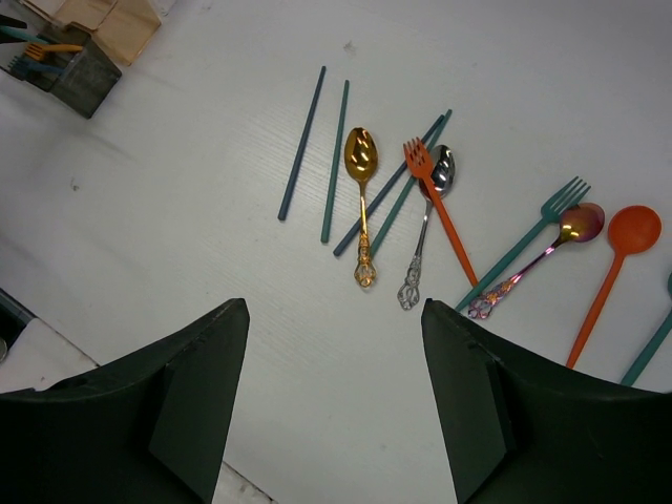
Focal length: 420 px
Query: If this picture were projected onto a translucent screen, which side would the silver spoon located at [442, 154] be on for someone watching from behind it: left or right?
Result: left
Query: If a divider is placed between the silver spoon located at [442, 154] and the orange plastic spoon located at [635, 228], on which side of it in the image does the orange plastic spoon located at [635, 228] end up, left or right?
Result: right
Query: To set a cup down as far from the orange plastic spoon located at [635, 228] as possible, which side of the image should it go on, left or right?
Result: left
